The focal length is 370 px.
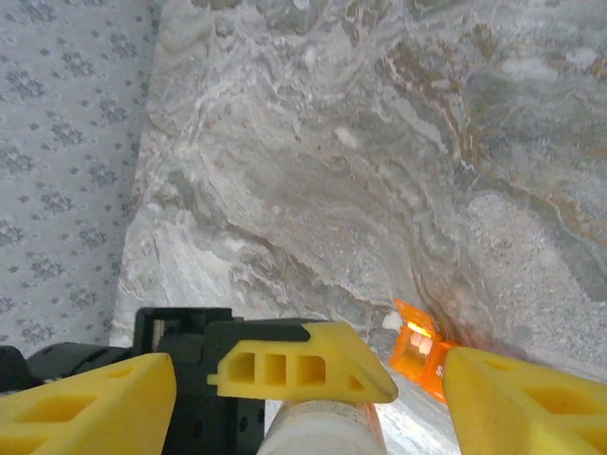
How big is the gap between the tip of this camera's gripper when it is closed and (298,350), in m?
0.04

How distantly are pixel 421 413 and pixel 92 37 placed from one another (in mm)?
724

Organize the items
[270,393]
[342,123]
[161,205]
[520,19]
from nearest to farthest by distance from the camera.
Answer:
[270,393] → [520,19] → [342,123] → [161,205]

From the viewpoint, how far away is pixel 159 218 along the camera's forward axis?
58.3cm

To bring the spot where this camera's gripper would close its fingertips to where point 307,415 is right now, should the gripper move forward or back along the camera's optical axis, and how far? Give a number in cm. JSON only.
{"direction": "forward", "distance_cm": 2.0}

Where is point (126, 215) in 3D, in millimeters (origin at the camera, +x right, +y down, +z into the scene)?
(-344, -24, 713)

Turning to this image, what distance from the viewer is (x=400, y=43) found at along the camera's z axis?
332 millimetres

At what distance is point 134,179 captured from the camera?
651mm

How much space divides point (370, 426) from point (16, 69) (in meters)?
0.69

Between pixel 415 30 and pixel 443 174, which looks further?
pixel 415 30

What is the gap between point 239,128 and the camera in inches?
18.53

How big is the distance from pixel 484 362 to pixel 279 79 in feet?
1.35

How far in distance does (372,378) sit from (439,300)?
0.617 ft

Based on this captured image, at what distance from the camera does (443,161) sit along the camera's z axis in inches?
11.81

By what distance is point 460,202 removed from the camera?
0.29m

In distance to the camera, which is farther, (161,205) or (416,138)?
(161,205)

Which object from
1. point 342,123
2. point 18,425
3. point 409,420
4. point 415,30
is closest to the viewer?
point 18,425

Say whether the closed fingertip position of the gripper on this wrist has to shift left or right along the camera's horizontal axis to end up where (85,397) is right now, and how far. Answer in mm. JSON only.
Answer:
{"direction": "left", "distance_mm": 43}

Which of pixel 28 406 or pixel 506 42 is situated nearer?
pixel 28 406

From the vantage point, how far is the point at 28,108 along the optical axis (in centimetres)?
57.0

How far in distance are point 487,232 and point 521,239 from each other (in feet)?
0.08

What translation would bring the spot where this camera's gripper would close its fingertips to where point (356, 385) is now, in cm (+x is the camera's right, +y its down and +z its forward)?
(1.7, 1.9, 3.5)

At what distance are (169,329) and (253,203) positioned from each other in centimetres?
30.0

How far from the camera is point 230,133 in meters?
0.48

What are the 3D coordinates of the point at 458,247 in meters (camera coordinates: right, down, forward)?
(0.120, 0.016, 0.288)

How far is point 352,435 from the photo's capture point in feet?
0.33

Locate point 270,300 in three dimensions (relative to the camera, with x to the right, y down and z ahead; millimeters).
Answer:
(-38, 82, 414)
